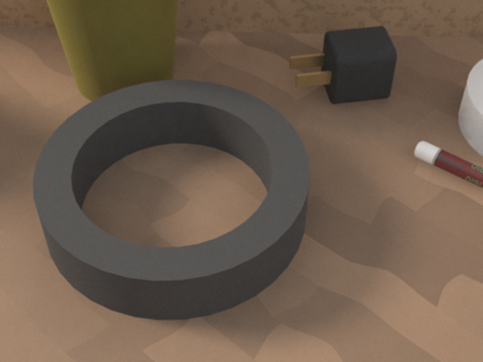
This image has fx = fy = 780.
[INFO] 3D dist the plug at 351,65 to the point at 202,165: 3 inches.
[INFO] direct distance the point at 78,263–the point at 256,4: 7 inches.
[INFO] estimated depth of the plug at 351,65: 13 inches.
